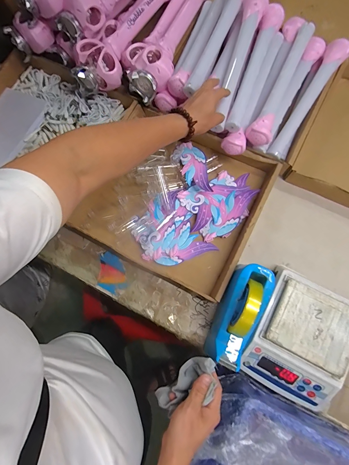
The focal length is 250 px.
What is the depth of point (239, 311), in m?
0.450
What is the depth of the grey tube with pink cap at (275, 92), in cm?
56.3
